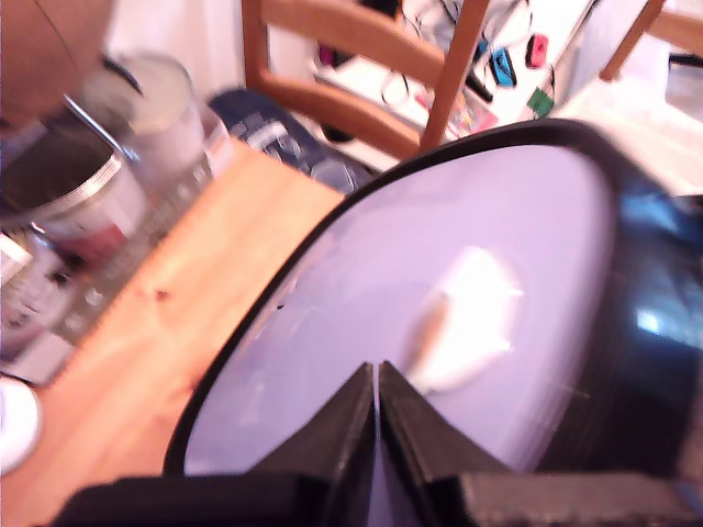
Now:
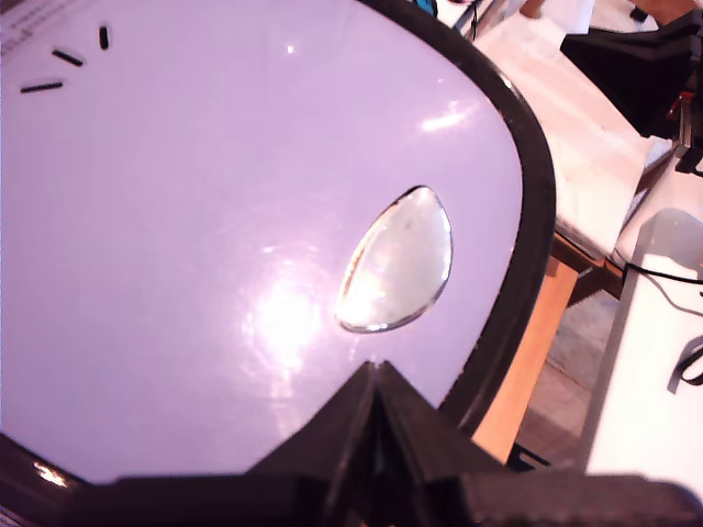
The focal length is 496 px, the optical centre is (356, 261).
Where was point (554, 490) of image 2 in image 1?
on the gripper
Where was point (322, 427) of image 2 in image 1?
on the gripper
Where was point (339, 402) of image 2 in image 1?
on the gripper
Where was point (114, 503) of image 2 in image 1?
on the gripper
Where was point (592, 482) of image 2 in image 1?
on the gripper
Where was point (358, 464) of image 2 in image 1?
on the gripper
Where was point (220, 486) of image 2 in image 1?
on the gripper
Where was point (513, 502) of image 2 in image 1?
on the gripper
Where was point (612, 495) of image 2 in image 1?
on the gripper
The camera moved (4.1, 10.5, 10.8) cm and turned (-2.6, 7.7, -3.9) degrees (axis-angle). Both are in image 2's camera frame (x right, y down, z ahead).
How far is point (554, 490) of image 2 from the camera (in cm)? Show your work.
Match in image 1: it moves with the camera, so can't triangulate
Estimated depth ≈ 5.5 cm
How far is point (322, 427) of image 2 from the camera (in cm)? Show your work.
Match in image 1: it moves with the camera, so can't triangulate
Estimated depth ≈ 9.5 cm
